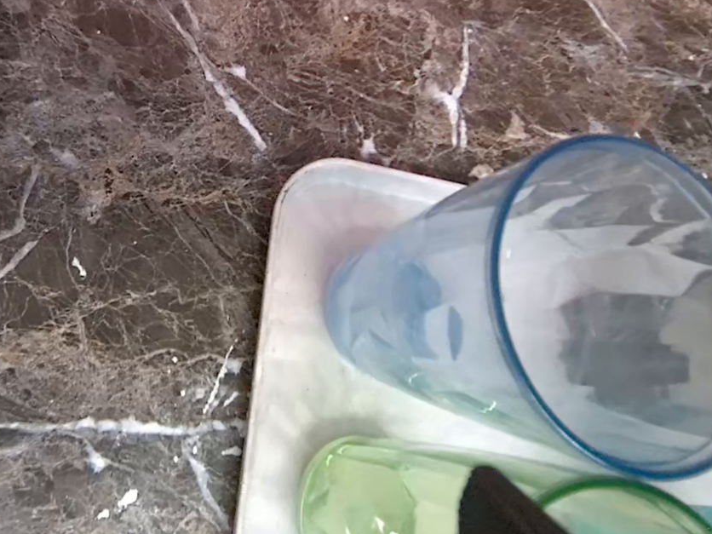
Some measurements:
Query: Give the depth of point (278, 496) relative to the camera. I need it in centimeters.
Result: approx. 27.2 cm
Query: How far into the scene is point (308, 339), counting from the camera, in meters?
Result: approx. 0.286 m
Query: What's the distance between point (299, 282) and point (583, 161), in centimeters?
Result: approx. 14.0 cm
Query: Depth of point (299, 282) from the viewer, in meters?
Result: approx. 0.287 m
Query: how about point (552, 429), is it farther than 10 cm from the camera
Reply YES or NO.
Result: YES
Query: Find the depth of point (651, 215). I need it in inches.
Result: approx. 8.0 in
